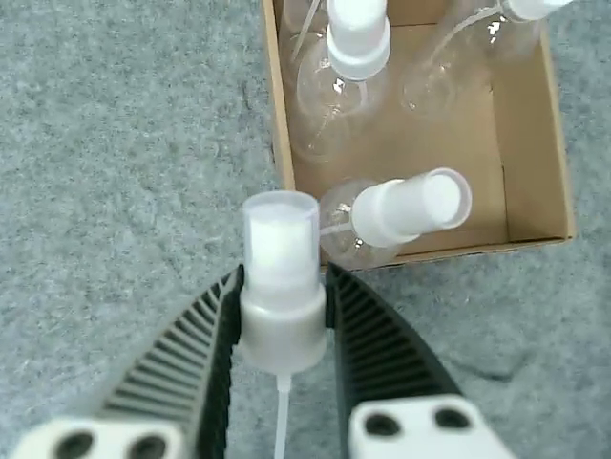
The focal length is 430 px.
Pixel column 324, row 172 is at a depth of twenty-five centimetres.
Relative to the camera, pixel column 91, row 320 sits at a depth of twenty-four centimetres.
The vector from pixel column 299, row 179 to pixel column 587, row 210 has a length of seventeen centimetres.
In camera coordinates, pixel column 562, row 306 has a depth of twenty-six centimetres.
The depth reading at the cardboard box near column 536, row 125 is twenty-four centimetres.
